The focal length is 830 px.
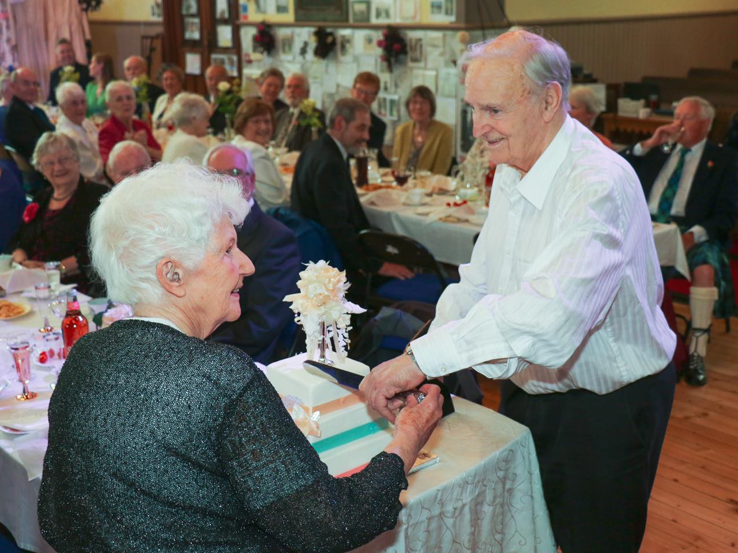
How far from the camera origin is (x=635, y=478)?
76.9 inches

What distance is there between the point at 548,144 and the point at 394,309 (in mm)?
1063

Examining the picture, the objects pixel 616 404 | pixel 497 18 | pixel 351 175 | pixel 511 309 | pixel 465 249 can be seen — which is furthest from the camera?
pixel 497 18

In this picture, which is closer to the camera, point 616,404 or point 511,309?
point 511,309

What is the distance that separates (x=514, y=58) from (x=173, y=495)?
3.70 ft

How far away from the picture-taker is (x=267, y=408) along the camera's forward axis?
1.19m

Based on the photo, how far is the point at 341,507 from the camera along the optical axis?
1.24m

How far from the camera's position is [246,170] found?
11.3ft

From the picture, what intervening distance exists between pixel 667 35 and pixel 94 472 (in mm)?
9757

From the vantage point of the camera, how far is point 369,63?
29.4 feet

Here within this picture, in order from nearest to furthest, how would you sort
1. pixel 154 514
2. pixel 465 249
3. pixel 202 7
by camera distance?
1. pixel 154 514
2. pixel 465 249
3. pixel 202 7

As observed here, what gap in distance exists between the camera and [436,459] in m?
1.91

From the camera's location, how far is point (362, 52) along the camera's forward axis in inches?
354

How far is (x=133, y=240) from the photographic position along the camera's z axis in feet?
4.24

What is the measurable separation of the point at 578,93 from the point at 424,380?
3625 mm

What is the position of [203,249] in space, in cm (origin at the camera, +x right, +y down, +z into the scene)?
(-26, -4, 133)

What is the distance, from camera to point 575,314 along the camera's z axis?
5.25ft

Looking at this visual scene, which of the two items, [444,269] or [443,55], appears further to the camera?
[443,55]

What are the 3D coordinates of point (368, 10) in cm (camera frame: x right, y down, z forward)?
(0, -282, 880)

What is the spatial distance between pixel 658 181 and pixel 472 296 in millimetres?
3146

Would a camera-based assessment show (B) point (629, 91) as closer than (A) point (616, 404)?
No

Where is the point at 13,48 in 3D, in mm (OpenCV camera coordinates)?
(-4459, -2868, 10445)

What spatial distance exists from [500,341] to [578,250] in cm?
23
